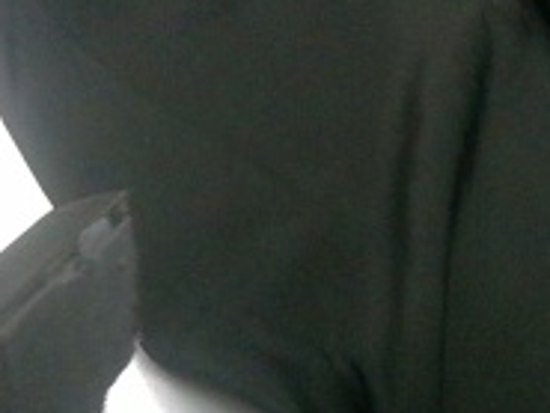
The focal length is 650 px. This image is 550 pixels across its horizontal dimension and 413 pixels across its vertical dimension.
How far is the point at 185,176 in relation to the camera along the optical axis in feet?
0.619

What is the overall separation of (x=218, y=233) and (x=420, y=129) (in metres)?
0.078

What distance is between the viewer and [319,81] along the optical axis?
0.217 metres

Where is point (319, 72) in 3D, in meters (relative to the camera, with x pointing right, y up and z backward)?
(0.016, 0.046, -0.220)

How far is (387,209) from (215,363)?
69mm

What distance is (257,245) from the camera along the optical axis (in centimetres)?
17.9

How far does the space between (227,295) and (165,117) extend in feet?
0.204

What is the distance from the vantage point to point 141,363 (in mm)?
158

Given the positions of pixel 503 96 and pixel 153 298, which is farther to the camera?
pixel 503 96

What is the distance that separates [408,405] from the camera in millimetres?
162

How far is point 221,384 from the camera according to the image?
158 millimetres

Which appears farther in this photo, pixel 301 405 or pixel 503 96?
pixel 503 96

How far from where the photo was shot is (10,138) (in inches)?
7.43

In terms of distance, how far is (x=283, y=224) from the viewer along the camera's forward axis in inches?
7.25

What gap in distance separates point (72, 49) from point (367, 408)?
14.3 cm

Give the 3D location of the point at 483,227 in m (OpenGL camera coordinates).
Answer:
(0.065, -0.007, -0.196)

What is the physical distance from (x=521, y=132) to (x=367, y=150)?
0.204 feet

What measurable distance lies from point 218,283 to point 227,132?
0.052 meters

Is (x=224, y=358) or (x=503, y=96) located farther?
(x=503, y=96)

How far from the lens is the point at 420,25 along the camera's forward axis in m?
0.239

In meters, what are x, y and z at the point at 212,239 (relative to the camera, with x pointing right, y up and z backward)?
(-0.016, -0.009, -0.178)
